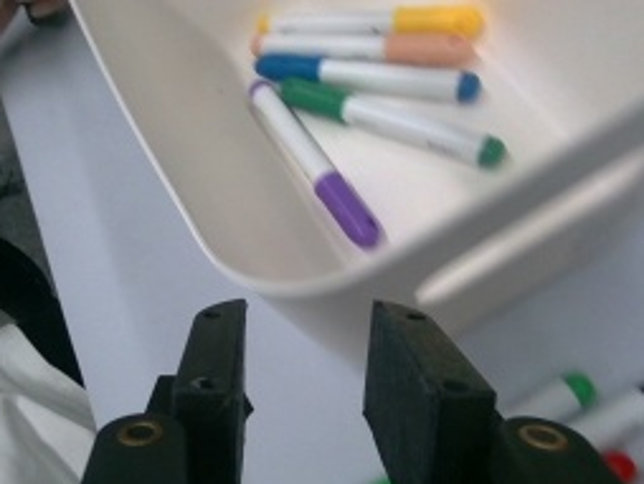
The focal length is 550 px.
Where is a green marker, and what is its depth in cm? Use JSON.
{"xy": [472, 145], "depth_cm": 27.5}
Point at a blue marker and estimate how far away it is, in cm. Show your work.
Pixel: (429, 82)
Opposite edges: (257, 64), (479, 88)
Span in pixels = √((479 - 257)² + (88 - 64)²) = 223 px
Real span ≈ 13.0 cm
Distance = focal length × real span / span in pixels = 550 × 13.0 / 223 = 32.1 cm
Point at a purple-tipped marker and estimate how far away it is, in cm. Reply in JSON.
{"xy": [333, 191], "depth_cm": 29.6}
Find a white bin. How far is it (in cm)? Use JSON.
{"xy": [607, 72], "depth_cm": 24.6}
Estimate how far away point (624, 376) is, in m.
0.240
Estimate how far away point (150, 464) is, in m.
0.064
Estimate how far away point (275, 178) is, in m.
0.315
